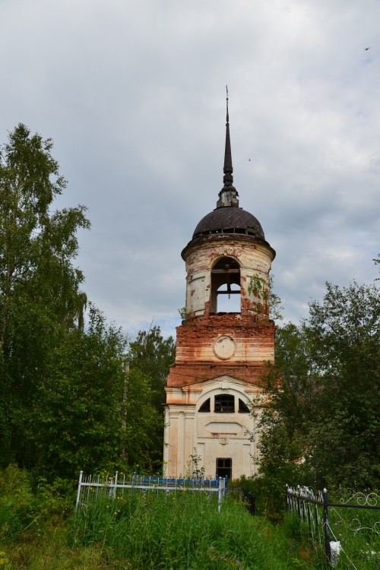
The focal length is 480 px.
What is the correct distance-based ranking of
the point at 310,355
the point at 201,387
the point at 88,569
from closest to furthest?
the point at 88,569 < the point at 310,355 < the point at 201,387

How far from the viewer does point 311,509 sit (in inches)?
250

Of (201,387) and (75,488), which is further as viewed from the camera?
(201,387)

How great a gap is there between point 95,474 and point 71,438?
0.99m

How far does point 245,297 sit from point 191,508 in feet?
38.7

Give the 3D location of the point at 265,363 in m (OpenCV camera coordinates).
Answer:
(2.13, 2.21, 13.46)

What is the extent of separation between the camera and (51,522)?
22.6 feet

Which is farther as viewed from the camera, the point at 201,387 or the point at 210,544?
the point at 201,387

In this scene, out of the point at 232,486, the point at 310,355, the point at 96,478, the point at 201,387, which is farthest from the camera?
the point at 201,387

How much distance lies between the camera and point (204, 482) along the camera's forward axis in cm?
977

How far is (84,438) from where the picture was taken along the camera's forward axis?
10336mm

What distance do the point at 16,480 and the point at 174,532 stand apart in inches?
236

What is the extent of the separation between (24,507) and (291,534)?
3.85m

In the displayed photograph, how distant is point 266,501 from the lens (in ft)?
34.9

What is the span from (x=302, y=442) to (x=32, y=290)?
8.38m

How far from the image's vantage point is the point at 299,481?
9961 millimetres

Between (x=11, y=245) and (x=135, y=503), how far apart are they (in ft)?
28.9

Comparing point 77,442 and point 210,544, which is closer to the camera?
point 210,544

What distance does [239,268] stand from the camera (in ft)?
59.0

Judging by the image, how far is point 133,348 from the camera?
49.1 ft

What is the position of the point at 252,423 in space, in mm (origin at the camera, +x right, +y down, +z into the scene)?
(2086, 4615, 15922)

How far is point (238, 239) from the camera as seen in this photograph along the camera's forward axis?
17859 millimetres

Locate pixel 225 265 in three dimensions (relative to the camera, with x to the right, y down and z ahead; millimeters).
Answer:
(1402, -769, 18984)
